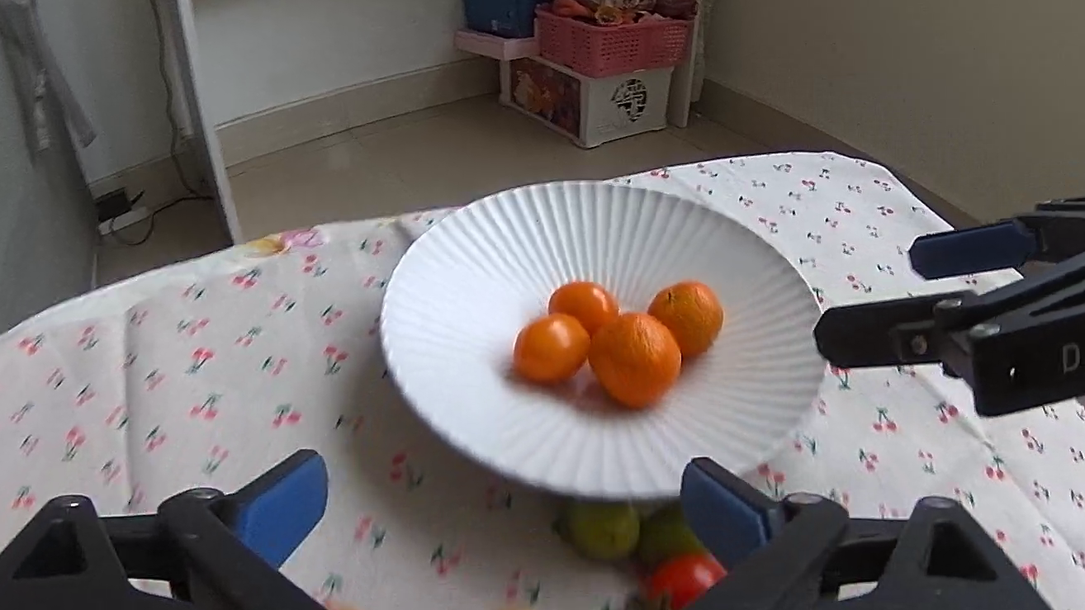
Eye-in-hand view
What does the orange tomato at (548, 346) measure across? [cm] Maybe 3.3 centimetres.
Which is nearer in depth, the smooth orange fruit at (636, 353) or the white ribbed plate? Closer: the smooth orange fruit
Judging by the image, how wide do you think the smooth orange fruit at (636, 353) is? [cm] 3.8 centimetres or so.
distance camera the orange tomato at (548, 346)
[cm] It's roughly 27.2 centimetres from the lens.
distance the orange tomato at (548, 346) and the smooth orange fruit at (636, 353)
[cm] I'd say 3.9 centimetres.
